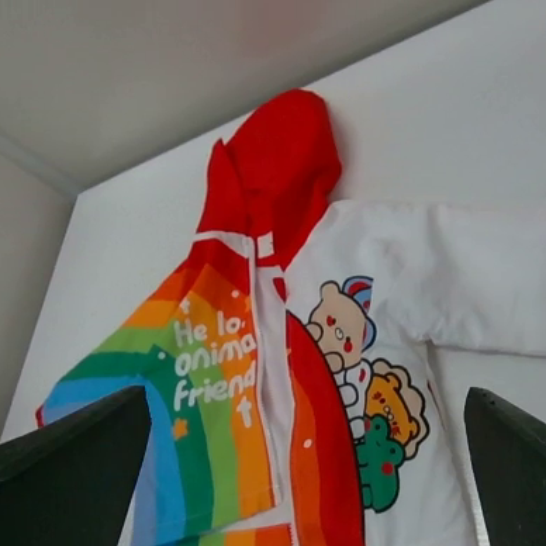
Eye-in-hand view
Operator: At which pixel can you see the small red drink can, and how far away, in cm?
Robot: I can't answer that: there isn't a small red drink can in the photo.
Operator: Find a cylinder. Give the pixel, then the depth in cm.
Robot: No cylinder in view, so I can't say.
Operator: Locate a white zipper with one point.
Robot: (273, 404)
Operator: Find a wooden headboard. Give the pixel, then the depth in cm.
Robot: I can't spot any wooden headboard.
